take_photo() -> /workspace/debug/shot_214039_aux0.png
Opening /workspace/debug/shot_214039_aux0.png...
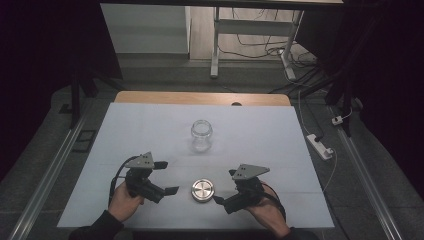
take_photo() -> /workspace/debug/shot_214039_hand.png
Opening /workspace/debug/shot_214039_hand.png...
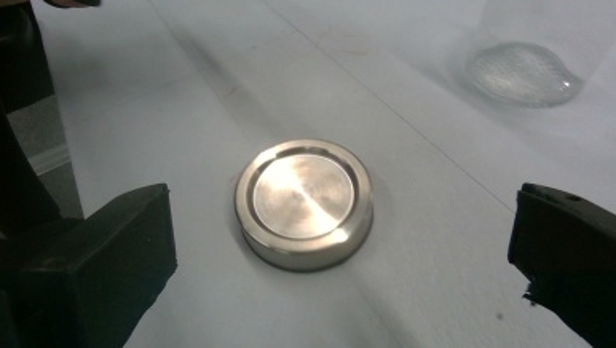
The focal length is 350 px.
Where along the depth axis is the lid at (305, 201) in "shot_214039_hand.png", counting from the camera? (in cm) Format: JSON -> {"estimate_cm": 17.6}
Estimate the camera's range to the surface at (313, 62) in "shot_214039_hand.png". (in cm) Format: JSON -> {"estimate_cm": 27.3}
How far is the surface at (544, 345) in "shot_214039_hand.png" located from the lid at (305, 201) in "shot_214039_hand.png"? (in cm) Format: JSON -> {"estimate_cm": 12.1}
